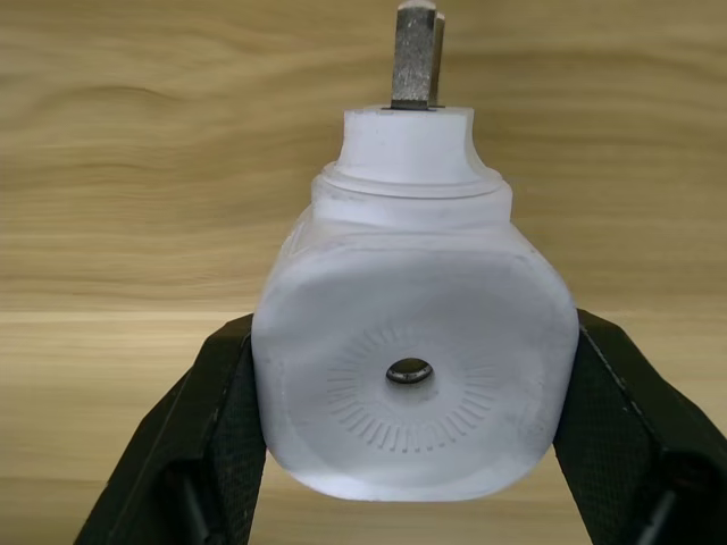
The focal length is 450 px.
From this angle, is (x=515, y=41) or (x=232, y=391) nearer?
(x=232, y=391)

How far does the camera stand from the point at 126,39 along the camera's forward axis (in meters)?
0.124

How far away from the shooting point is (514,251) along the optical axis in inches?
2.75

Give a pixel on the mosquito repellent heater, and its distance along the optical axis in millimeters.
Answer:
(409,363), 83 millimeters

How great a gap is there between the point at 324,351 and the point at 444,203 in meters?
0.032

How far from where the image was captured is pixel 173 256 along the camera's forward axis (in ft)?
0.472

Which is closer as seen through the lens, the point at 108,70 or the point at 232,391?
the point at 232,391

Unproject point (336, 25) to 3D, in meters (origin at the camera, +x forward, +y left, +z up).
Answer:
(0.118, 0.008, 0.067)

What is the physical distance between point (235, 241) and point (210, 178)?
2.1cm

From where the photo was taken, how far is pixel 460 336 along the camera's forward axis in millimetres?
75

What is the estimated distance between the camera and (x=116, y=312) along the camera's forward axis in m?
0.151

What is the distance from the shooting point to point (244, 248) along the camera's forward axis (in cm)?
14.0

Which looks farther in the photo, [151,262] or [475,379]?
[151,262]

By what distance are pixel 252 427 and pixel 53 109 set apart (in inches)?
4.62

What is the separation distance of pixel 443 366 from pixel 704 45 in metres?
0.112

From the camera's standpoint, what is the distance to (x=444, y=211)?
0.071 metres

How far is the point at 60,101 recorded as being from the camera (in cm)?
12.9

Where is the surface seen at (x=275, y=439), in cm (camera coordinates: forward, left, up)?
(8.3, 1.7, -3.2)
